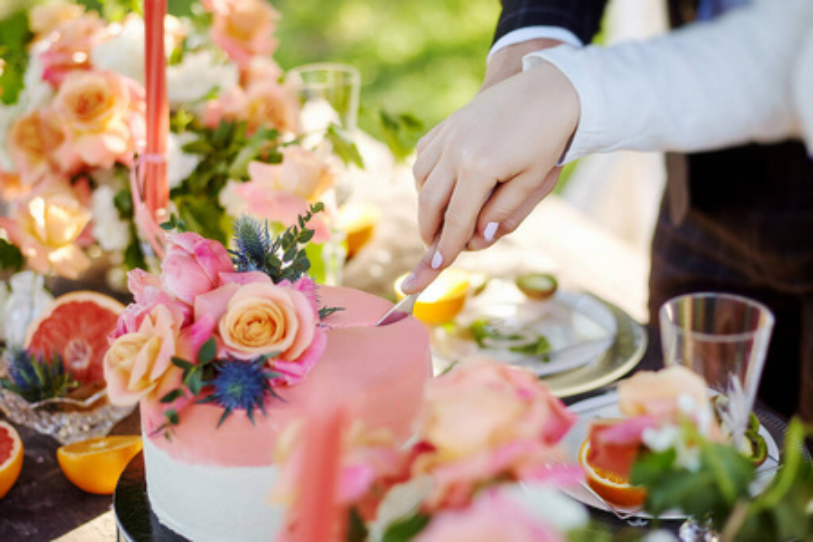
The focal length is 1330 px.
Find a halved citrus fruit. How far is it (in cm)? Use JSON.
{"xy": [76, 333], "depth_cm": 109.1}
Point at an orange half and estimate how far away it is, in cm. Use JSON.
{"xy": [98, 461], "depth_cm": 98.6}
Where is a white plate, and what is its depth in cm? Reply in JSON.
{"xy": [613, 411], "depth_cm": 101.4}
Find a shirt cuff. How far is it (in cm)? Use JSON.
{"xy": [535, 37], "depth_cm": 114.9}
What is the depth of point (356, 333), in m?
0.920
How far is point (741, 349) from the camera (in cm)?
84.9
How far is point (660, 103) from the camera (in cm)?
104.8
